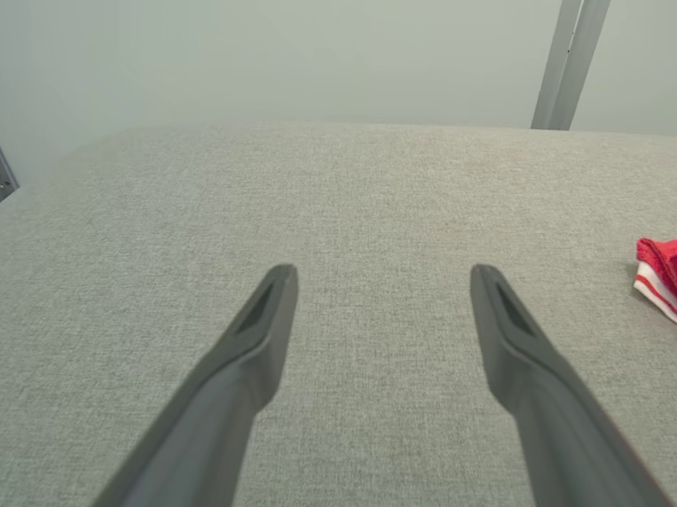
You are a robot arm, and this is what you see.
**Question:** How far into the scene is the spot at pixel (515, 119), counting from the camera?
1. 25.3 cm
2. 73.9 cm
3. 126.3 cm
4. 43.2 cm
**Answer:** 2. 73.9 cm

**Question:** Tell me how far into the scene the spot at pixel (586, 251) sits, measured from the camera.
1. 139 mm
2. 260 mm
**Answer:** 2. 260 mm

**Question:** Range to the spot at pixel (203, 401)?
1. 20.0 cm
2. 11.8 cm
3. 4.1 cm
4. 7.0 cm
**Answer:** 4. 7.0 cm

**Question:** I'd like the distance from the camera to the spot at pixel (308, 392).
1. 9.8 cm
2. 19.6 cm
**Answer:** 2. 19.6 cm

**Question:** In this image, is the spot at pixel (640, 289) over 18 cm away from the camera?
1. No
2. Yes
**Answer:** 2. Yes

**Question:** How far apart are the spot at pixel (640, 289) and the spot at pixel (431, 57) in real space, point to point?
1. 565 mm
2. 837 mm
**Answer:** 1. 565 mm

